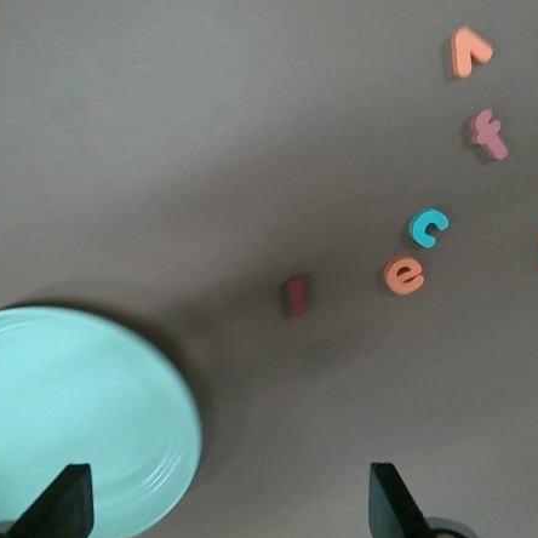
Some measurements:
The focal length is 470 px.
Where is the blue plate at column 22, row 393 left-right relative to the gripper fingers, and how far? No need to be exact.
The left/right displacement of the blue plate relative to the tool tip is 156 mm left.
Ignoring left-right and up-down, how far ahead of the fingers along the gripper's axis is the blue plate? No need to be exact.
Ignoring sideways offset, the blue plate is ahead of the fingertips along the gripper's axis by 158 mm.
